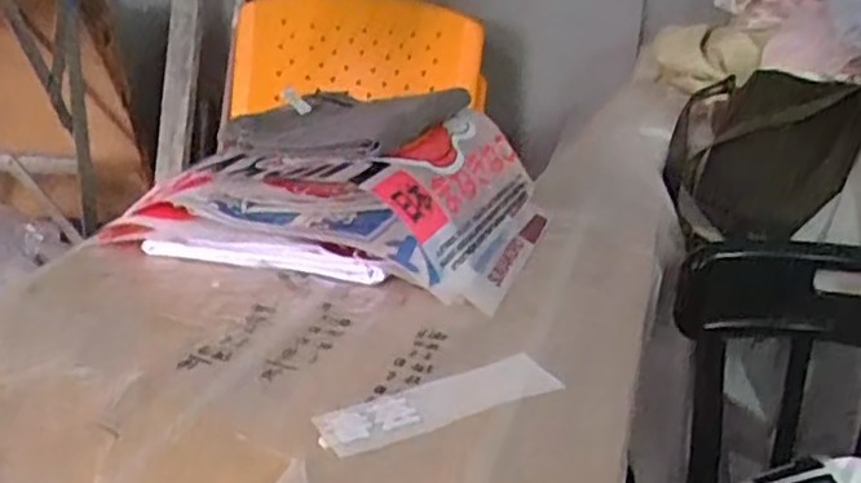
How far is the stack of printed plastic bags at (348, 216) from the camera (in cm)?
82.5
